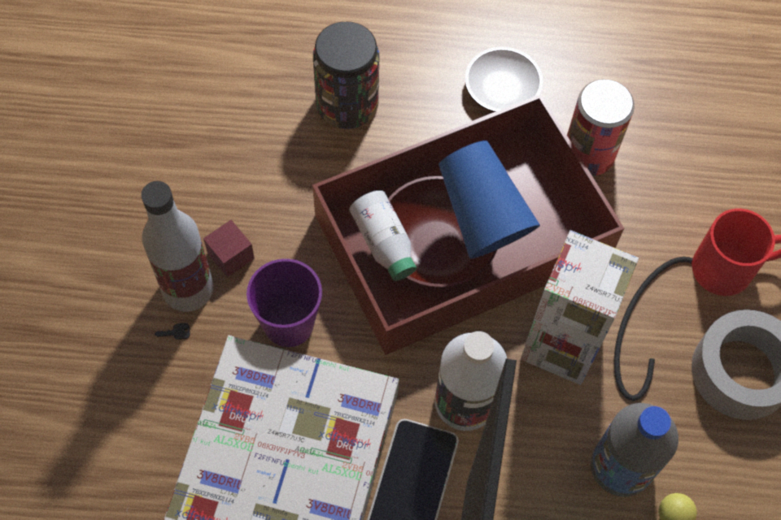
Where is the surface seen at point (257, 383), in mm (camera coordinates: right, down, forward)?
(-144, 133, 1266)

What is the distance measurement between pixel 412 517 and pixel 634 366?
1.021ft

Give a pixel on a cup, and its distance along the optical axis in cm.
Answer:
(485, 200), 128.1 cm

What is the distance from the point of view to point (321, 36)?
1375mm

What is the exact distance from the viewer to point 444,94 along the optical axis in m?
1.494

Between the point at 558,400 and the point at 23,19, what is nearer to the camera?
the point at 558,400

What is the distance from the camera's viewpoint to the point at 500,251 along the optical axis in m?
1.397

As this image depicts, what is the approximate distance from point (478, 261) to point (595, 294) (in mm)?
237

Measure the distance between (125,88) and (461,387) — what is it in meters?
0.613

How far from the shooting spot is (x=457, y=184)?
4.255 feet

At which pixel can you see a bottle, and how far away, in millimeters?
(384, 234), 1309 millimeters

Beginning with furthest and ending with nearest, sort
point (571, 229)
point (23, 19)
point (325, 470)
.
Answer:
point (23, 19) → point (571, 229) → point (325, 470)

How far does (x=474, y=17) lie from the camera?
1.546 m

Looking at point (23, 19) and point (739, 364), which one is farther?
point (23, 19)

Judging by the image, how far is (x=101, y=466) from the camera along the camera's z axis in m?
1.278

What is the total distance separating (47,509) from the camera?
1257mm

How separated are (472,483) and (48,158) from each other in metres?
0.723

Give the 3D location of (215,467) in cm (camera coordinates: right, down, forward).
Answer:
(-18.4, 21.8, 122.5)

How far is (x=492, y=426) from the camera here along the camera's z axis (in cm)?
85.0
